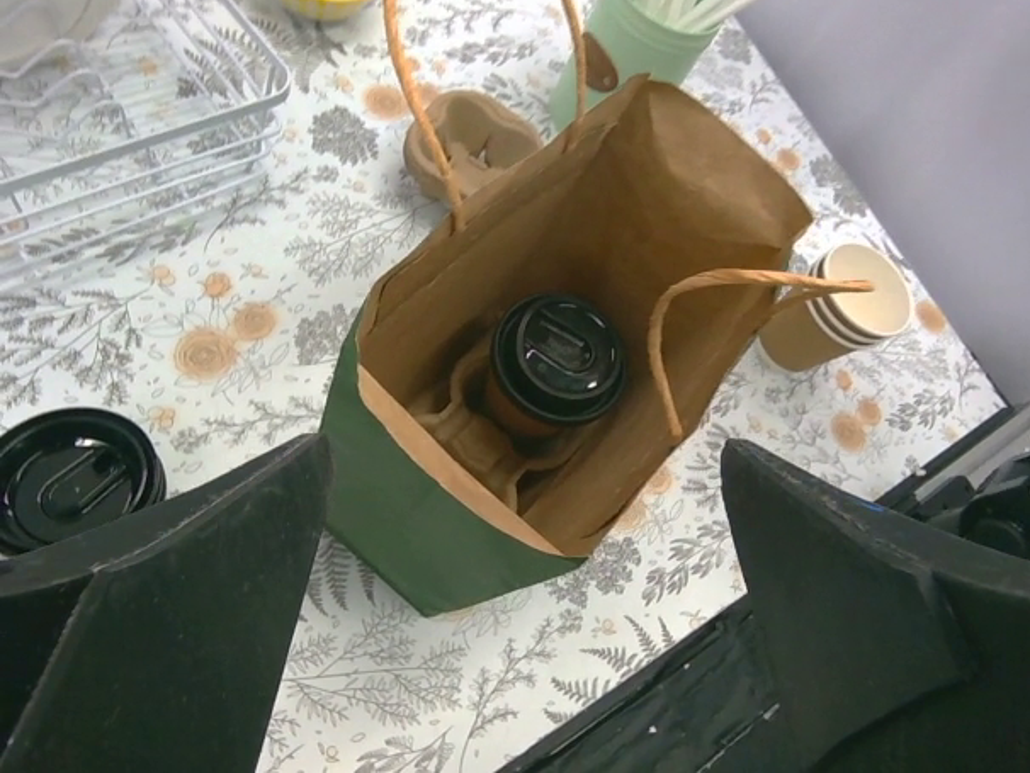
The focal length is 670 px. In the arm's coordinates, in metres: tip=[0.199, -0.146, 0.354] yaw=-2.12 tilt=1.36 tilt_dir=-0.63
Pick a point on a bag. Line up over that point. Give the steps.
Bag: pixel (648, 196)
Where the gripper would land: (348, 618)
Gap right in the picture: about 0.108 m
Gap up in the picture: about 0.199 m
Picture right, in the arm's axes = (cos(yaw), sin(yaw)) = (cos(-2.12), sin(-2.12)) = (-0.522, -0.853)
Picture up, in the arm's axes = (-sin(yaw), cos(yaw)) = (0.853, -0.522)
Move = gap right * picture right + gap up * picture up = 0.108 * (-0.522, -0.853) + 0.199 * (0.853, -0.522) = (0.113, -0.196) m
New position = tip + move = (0.199, -0.146) + (0.113, -0.196) = (0.312, -0.342) m
Distance to move = sqrt(0.113^2 + (-0.196)^2) = 0.226 m
Lined up to begin with (within 0.02 m)? 0.226 >= 0.02, so no
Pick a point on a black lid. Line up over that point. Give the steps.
Black lid: pixel (556, 352)
Where the gripper would land: (348, 618)
Gap right in the picture: about 0.090 m
Gap up in the picture: about 0.143 m
Picture right, in the arm's axes = (cos(yaw), sin(yaw)) = (cos(-2.12), sin(-2.12)) = (-0.522, -0.853)
Picture up, in the arm's axes = (-sin(yaw), cos(yaw)) = (0.853, -0.522)
Move = gap right * picture right + gap up * picture up = 0.090 * (-0.522, -0.853) + 0.143 * (0.853, -0.522) = (0.075, -0.151) m
New position = tip + move = (0.199, -0.146) + (0.075, -0.151) = (0.274, -0.297) m
Distance to move = sqrt(0.075^2 + (-0.151)^2) = 0.169 m
Lined up to begin with (within 0.02 m)? 0.169 >= 0.02, so no
